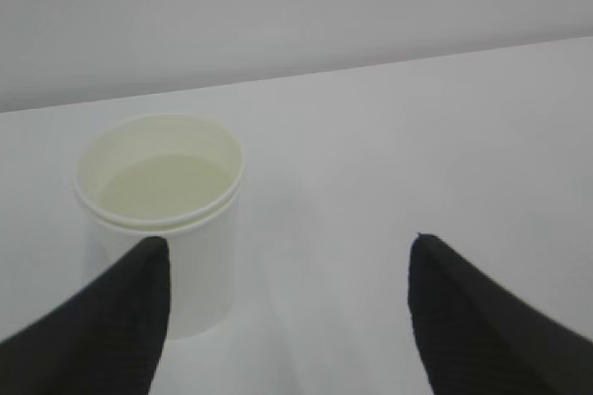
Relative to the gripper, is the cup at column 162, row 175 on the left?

Yes.

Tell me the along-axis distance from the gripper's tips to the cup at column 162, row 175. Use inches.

4

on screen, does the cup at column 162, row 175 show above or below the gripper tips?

Above.

